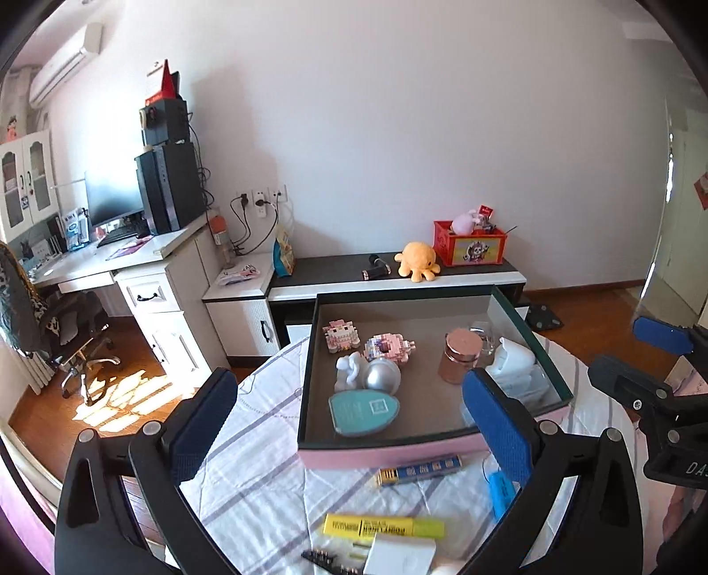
Relative to the camera, the teal oval case @ (363, 412) sits at a depth of 249 mm.
By my estimate, the desk @ (133, 261) is 789 mm from the camera.
The depth of the copper-lidded jar @ (458, 356) is 281 mm.
Of the TV cabinet @ (395, 280) and the dark green open box @ (527, 330), the one farther from the camera is the TV cabinet.
When the spot at (369, 512) and the silver ball @ (370, 374) are compared by camera distance, the farther is the silver ball @ (370, 374).
The scene depth at the dark blue box @ (421, 469) is 206 mm.
